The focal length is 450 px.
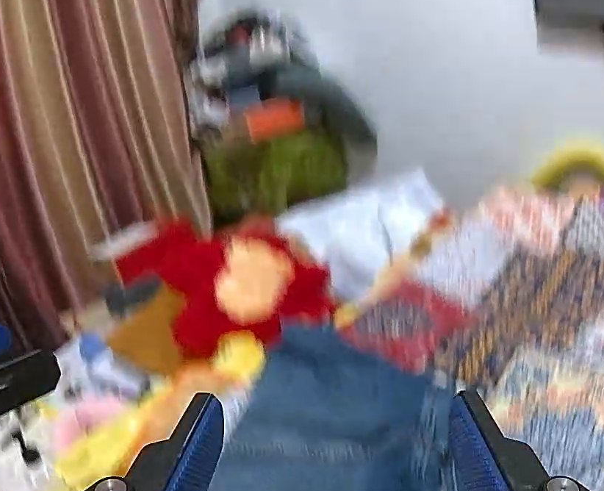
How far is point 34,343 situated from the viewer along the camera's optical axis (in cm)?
157.5

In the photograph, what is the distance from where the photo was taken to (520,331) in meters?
0.511

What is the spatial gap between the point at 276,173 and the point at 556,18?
1.108m

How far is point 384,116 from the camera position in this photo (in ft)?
5.819

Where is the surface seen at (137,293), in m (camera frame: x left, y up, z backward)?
(0.444, -0.123, -1.155)

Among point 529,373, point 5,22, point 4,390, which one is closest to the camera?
point 4,390

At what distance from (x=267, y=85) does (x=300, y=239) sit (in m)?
0.914

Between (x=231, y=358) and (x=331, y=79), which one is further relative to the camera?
(x=331, y=79)

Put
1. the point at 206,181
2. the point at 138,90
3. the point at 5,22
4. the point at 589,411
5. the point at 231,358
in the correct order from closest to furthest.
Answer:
the point at 589,411 → the point at 231,358 → the point at 5,22 → the point at 138,90 → the point at 206,181

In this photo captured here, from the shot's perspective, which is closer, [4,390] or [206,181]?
[4,390]

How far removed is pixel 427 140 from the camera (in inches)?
66.63

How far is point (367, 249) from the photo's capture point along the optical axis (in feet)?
3.105

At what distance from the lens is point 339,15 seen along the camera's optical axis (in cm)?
169.6

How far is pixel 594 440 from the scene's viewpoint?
1.070 ft

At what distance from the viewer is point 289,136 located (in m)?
1.663

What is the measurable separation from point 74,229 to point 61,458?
126.4 cm

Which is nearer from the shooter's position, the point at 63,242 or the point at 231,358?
the point at 231,358

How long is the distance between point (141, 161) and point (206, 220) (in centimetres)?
38.0

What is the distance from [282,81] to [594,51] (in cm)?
110.2

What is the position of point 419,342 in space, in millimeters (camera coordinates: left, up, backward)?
(-147, -122, -547)

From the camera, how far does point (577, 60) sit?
1.168 m

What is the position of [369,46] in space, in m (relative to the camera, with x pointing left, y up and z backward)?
(-0.255, 0.796, -1.671)

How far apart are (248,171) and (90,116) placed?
2.262ft
